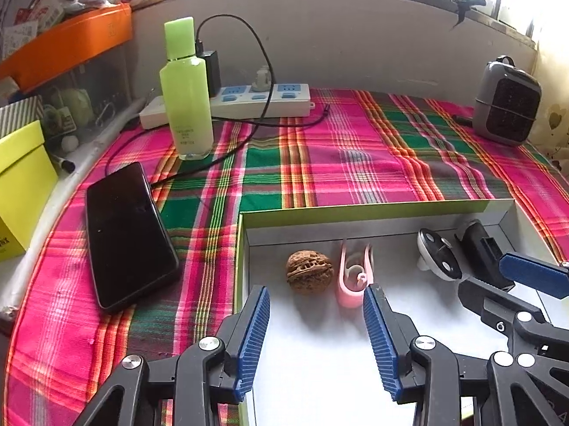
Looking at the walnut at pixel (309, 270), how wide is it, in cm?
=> 2.9 cm
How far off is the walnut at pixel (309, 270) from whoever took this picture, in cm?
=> 15.7 cm
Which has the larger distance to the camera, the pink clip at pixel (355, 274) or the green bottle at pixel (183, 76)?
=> The green bottle
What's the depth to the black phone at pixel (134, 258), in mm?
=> 171 mm
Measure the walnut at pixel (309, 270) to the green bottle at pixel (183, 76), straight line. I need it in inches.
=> 8.4 in
